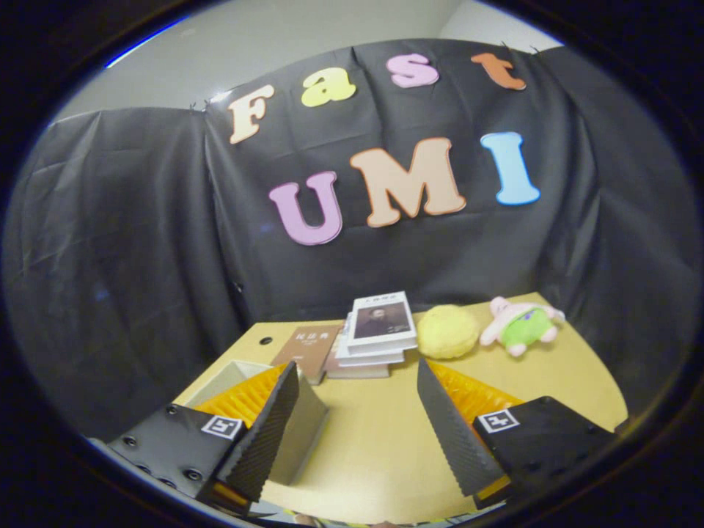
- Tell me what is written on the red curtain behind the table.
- The curtain is black, not red, and the letters on it read "Fast UMI".
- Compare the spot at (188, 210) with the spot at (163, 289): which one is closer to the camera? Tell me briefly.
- Looks like the spot at (163, 289).
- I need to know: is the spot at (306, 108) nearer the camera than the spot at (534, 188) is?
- No
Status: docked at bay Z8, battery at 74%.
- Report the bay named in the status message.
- Bay Z8.
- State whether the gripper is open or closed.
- The gripper is open.
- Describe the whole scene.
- A fisheye view shows a light wooden table with books, a pale open box, a round yellow object and a pink and green plush toy on it. Behind it hangs a black cloth with colorful letters spelling "Fast UMI". Two gripper fingers with black and orange parts reach in from the bottom.
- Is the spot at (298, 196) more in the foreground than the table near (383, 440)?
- No
